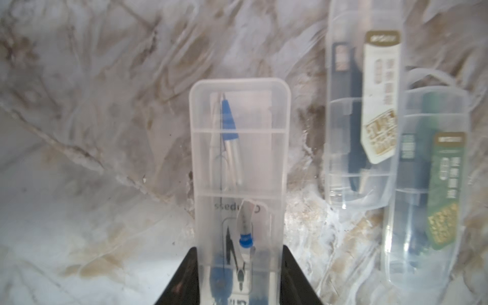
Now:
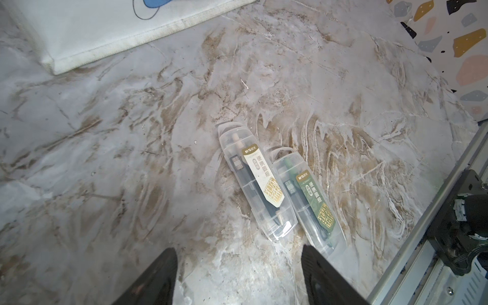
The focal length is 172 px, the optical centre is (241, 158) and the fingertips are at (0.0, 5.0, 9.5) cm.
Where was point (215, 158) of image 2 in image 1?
[307, 36]
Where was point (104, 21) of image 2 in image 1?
out of view
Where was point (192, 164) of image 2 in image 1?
[268, 26]
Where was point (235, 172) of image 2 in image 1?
[330, 72]
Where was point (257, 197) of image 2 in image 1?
[344, 131]
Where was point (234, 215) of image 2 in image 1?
[293, 140]
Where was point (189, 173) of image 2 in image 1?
[256, 40]
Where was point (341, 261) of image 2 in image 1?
[411, 291]
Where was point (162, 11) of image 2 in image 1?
out of view
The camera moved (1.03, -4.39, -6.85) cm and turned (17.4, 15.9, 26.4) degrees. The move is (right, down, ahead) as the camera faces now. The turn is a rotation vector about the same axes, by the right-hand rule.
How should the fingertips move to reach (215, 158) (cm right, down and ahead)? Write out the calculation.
Same point in image 1: (307, 36)
Lens distortion: small
Corrected for the turn = (307, 36) rotated by (-17.4, -15.9, -26.4) degrees = (213, 100)
Disparity in y = 100 − 158 = -58 px
Pixels from centre = 100 − 158 = -58 px
Depth = (focal length × move down − pixels from centre × move ahead) / disparity = (172 × (-4.39) − (-58) × (-6.85)) / (-58) = (-755.08 − 397.3) / (-58) = -1152.38 / (-58) = 19.9 cm
Right of the camera = (x − centre x) × depth / focal length = (215 − 241) × 19.9 / 172 = -3.0 cm
Down from the camera = (y − centre y) × depth / focal length = (158 − 158) × 19.9 / 172 = 0.0 cm
Offset = (right, down, depth) − fingertips = (-3.0, 0.0, 19.9) − (0.0, 5.0, 9.5) = (-3.0, -5.0, 10.4) cm
If I closed now, would that point be between the fingertips? no
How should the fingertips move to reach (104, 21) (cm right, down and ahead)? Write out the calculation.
Same point in image 1: out of view, so can't triangulate
Estimated depth ≈ 18.2 cm
Right of the camera ≈ -14.5 cm
Down from the camera ≈ -13.7 cm
Offset = (right, down, depth) − fingertips = (-14.5, -13.7, 18.2) − (0.0, 5.0, 9.5) = (-14.5, -18.7, 8.7) cm
If I closed now, would that point be between the fingertips? no
